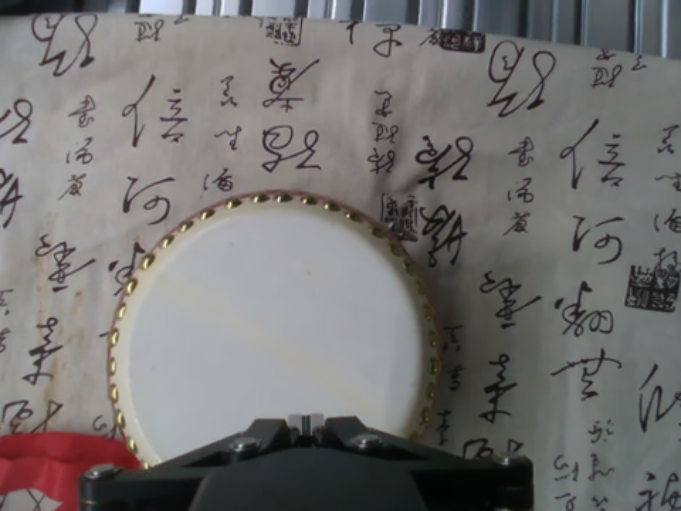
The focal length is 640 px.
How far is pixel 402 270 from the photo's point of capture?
1.022 feet

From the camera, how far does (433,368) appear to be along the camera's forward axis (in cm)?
31.0

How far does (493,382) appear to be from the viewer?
41.5 cm

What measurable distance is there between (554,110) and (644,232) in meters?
0.098

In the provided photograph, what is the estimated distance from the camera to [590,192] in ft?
1.405

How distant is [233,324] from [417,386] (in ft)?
0.300

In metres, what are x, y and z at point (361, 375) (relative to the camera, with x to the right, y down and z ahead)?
(0.010, 0.056, 0.300)

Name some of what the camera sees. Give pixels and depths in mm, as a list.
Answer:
- skin (271,348): 299 mm

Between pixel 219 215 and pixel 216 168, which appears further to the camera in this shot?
pixel 216 168

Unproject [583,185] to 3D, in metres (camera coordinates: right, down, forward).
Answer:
(0.160, -0.046, 0.429)

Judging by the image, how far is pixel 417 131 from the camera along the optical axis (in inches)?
16.63

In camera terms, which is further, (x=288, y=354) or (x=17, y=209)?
(x=17, y=209)

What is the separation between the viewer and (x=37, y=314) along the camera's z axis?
40.6 centimetres

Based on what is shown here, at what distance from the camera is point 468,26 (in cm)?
45.0

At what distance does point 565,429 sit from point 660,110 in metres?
0.218

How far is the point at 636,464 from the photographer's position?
41.4cm

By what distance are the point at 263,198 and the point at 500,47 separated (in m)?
0.208
